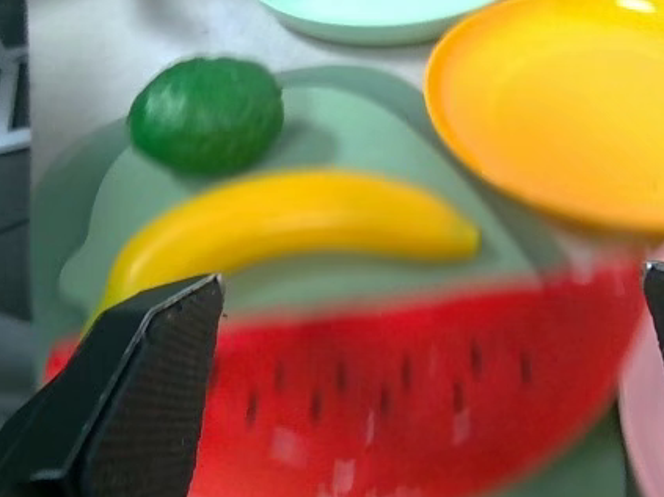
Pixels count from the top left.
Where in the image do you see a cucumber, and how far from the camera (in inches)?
Not in view.
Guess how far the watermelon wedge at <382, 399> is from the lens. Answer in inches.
6.7
